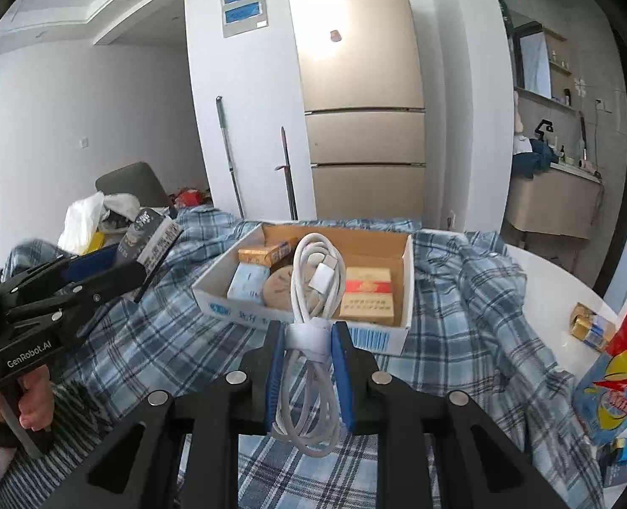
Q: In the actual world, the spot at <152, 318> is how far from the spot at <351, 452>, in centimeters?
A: 29.1 cm
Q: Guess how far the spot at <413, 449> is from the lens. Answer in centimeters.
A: 4.7 cm
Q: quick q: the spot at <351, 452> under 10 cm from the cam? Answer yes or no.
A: no
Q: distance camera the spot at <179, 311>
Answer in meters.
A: 0.305 m
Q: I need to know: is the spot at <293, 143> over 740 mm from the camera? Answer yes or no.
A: yes
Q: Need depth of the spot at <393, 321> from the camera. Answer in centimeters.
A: 24.5 cm
